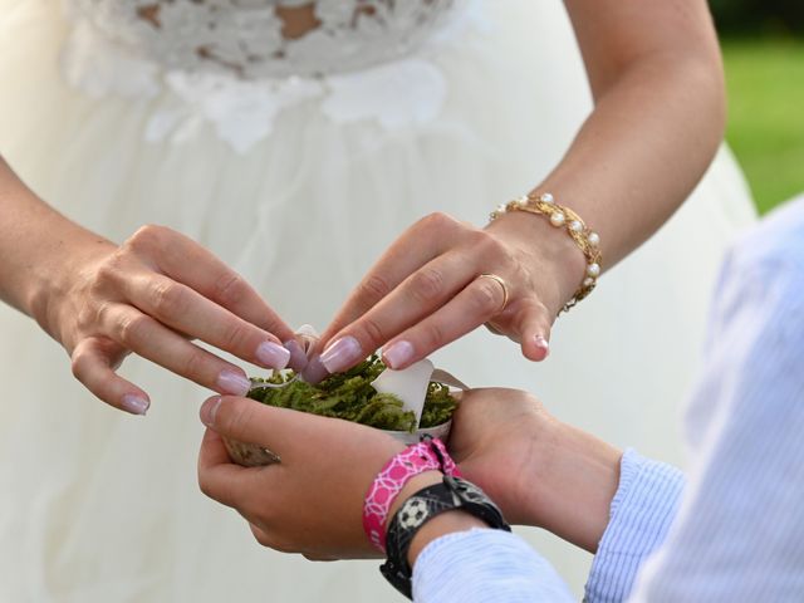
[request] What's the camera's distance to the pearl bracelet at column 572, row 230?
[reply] The pearl bracelet at column 572, row 230 lies at roughly 45.2in from the camera.
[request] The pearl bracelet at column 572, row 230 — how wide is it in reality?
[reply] The pearl bracelet at column 572, row 230 measures 2.5in across.
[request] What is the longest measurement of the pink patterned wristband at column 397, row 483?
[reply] A ruler laid along the pink patterned wristband at column 397, row 483 would read about 2.1in.
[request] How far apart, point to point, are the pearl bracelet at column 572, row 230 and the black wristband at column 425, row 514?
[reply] A string stretched from the pearl bracelet at column 572, row 230 to the black wristband at column 425, row 514 would measure 11.9in.
